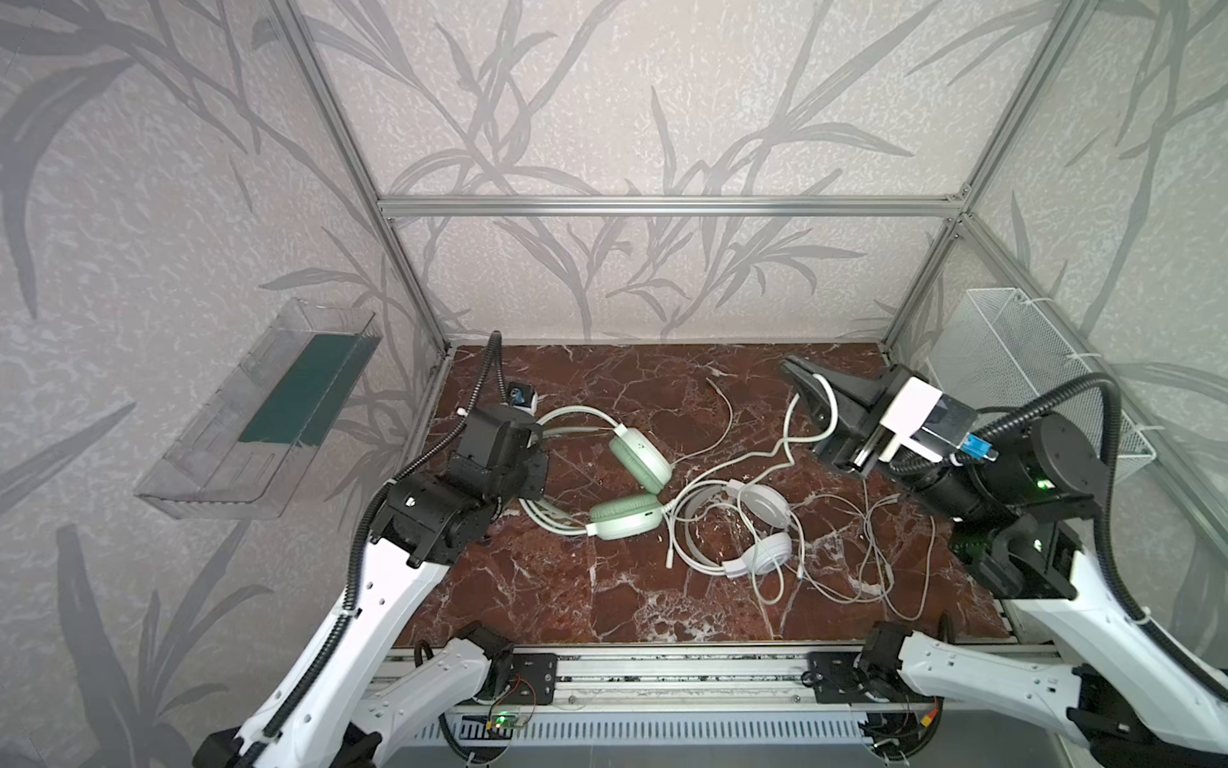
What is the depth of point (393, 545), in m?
0.419
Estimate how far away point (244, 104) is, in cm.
67.0
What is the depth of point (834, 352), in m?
1.224
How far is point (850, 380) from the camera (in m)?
0.385
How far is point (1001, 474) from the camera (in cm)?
34.6
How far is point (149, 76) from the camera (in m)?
0.540
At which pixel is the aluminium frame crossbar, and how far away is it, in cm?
(918, 207), 96.5 cm
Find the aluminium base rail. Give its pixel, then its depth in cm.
(771, 679), 76.7 cm
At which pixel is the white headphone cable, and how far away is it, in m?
(840, 549), 0.893 m
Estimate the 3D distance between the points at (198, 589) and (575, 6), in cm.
97.6
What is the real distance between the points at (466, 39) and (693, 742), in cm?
115.4
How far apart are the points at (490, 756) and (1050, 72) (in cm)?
138.3
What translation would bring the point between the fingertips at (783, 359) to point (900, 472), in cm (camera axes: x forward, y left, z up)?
-1.2, -9.5, -9.5
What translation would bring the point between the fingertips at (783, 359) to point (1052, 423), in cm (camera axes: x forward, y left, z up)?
-6.7, -17.6, -5.0
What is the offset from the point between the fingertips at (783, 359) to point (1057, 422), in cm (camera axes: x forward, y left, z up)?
-6.5, -18.1, -5.0
